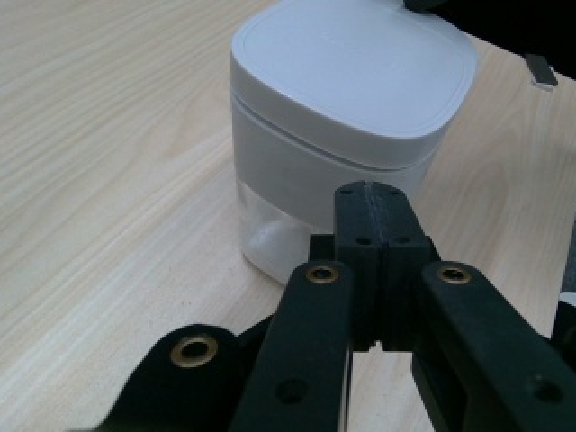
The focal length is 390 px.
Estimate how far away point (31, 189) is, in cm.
21.0
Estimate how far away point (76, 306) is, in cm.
17.9
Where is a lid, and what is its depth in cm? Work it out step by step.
Location: (355, 67)
Edges: (245, 25), (452, 114)
Size in pixels = √((452 − 245)² + (114 − 25)²) = 225 px
Actual size ≈ 7.2 cm
Depth = focal length × actual size ÷ size in pixels = 390 × 7.2 ÷ 225 = 12.5 cm
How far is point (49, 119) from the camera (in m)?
0.241
